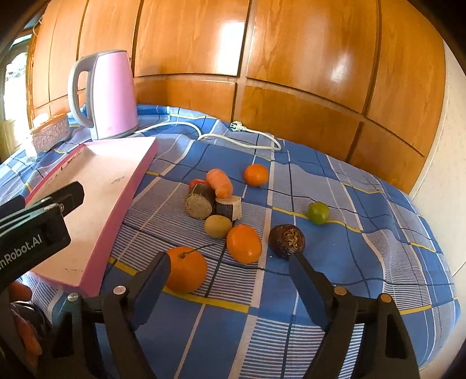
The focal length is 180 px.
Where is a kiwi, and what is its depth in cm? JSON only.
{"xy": [217, 225], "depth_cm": 18.4}
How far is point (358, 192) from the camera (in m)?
0.335
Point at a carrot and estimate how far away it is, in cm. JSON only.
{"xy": [217, 179], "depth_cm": 22.2}
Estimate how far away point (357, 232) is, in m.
0.232
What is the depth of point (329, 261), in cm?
18.3
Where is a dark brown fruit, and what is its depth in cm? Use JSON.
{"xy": [287, 240], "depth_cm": 17.8}
